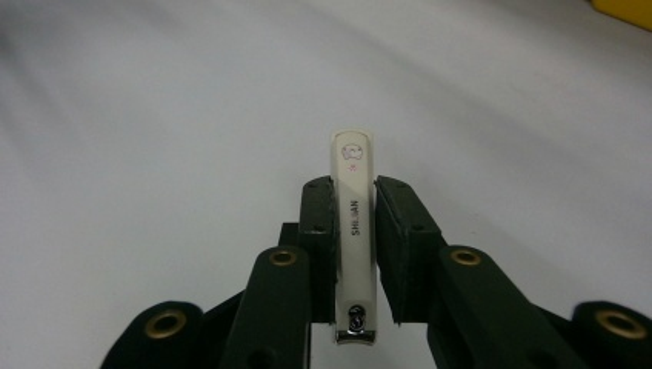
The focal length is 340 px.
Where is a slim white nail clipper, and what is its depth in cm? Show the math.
Position in the image: (351, 160)
Opposite edges: (351, 129), (356, 342)
Size in pixels = sqrt((356 - 351)^2 + (342 - 129)^2) = 213 px
Real size ≈ 6.0 cm
Depth = focal length * real size / size in pixels = 340 * 6.0 / 213 = 9.6 cm
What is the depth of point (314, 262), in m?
0.075
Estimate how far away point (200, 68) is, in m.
0.214
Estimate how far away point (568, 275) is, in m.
0.133
